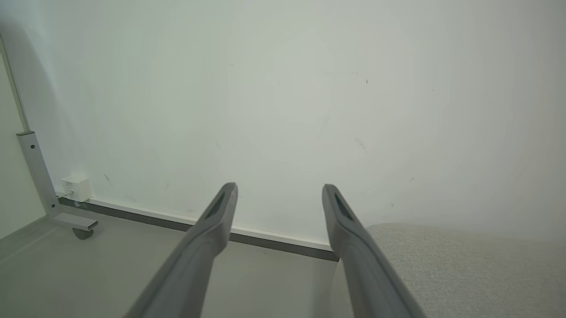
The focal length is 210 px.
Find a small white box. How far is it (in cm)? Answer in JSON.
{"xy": [75, 183], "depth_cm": 80.6}
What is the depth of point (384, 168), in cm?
61.6
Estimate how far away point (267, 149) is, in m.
0.66
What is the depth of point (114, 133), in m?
0.73
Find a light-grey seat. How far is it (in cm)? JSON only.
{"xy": [474, 275], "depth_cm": 29.0}
